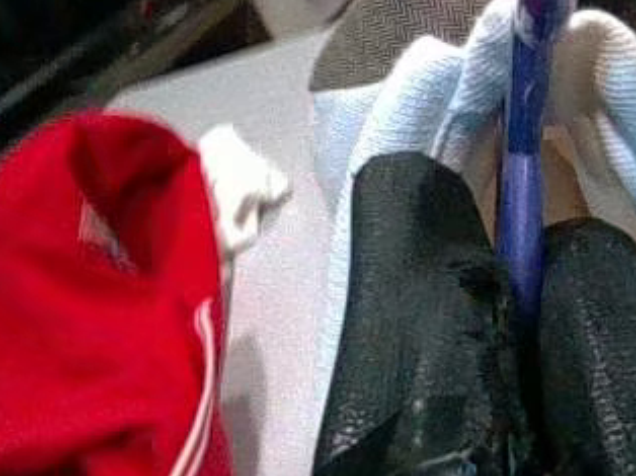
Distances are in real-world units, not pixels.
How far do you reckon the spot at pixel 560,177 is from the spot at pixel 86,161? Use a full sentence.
The distance separating the spot at pixel 560,177 and the spot at pixel 86,161 is roughly 43.5cm.
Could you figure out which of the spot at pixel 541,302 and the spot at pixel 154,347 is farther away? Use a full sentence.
As for the spot at pixel 541,302 and the spot at pixel 154,347, the farther away is the spot at pixel 154,347.
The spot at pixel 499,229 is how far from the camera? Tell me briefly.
The depth of the spot at pixel 499,229 is 9.2cm.
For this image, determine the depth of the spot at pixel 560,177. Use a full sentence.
Measured from the camera, the spot at pixel 560,177 is 11.2cm away.
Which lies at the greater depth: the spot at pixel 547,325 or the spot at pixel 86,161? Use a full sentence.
For the spot at pixel 547,325 versus the spot at pixel 86,161, the deeper object is the spot at pixel 86,161.
